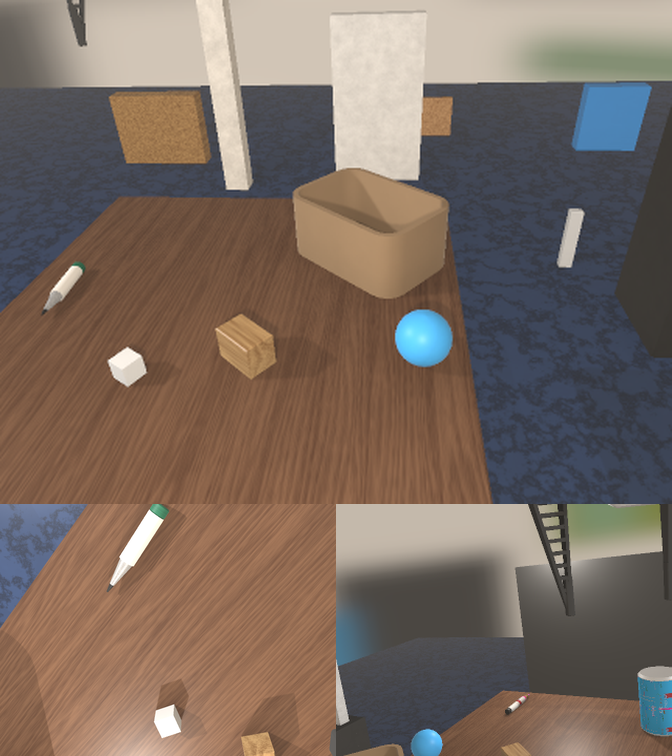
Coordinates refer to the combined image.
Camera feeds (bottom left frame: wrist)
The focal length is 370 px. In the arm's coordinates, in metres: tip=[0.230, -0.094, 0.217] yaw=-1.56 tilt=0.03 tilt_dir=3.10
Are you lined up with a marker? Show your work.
Marker: pixel (139, 541)
Going straight down, the gripper lands at: (181, 568)
Gap right in the image ≈ -0.040 m
Gap up in the image ≈ 0.029 m
Image right, in the arm's axes = (cos(yaw), sin(yaw)) = (cos(-1.56), sin(-1.56)) = (0.011, -1.000)
Image up, in the arm's axes = (-sin(yaw), cos(yaw)) = (1.000, 0.011)
Move = gap right · image right + gap up · image up = -0.040 · (0.011, -1.000) + 0.029 · (1.000, 0.011) = (0.029, 0.040) m
Target = tip + move = (0.230, -0.094) + (0.029, 0.040) = (0.259, -0.054) m
Length of the move = √(0.029² + 0.040²) = 0.049 m
Lined up (within 0.02 m)? 0.049 ≥ 0.02, so no
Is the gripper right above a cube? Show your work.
Cube: pixel (168, 721)
Going straight down, the gripper lands at: (181, 568)
Gap right in the image ≈ -0.020 m
Gap up in the image ≈ -0.167 m
Image right, in the arm's axes = (cos(yaw), sin(yaw)) = (cos(-1.56), sin(-1.56)) = (0.011, -1.000)
Image up, in the arm's axes = (-sin(yaw), cos(yaw)) = (1.000, 0.011)
Move = gap right · image right + gap up · image up = -0.020 · (0.011, -1.000) + (-0.167) · (1.000, 0.011) = (-0.167, 0.018) m
Target = tip + move = (0.230, -0.094) + (-0.167, 0.018) = (0.063, -0.076) m
Length of the move = √((-0.167)² + 0.018²) = 0.168 m
Lined up (within 0.02 m)? 0.168 ≥ 0.02, so no
